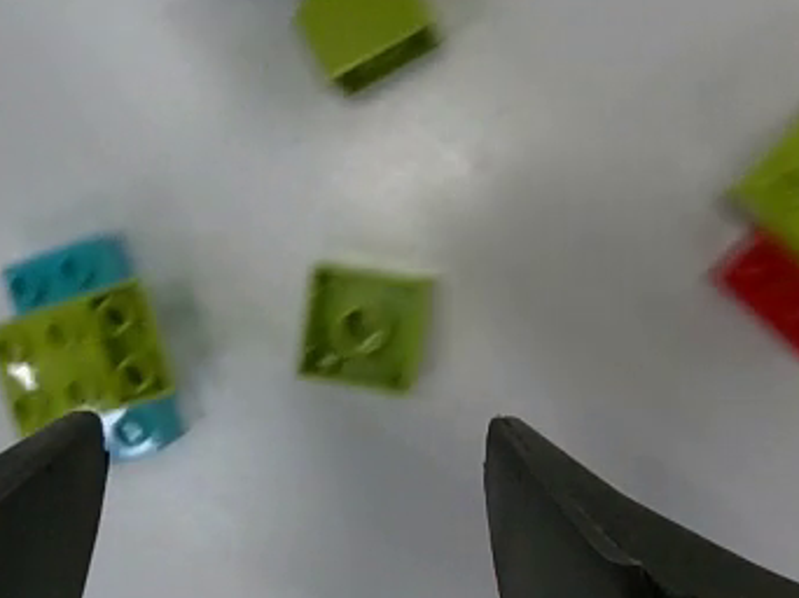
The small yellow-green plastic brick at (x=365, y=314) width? 3.1 cm
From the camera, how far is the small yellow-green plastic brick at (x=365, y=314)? 24.4 cm
